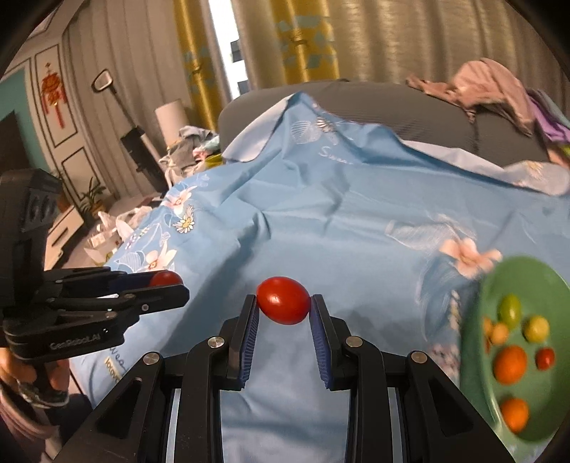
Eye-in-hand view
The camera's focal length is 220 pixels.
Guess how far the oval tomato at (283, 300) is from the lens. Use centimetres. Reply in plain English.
Close to 10.7 cm.
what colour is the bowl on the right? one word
Green
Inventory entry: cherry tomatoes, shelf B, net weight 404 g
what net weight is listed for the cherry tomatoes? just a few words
404 g
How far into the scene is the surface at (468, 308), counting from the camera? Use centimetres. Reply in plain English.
Around 15.8 cm.
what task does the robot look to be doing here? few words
Picking up and moving produce
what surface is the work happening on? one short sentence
It's on a light blue floral cloth spread in a furnished room.
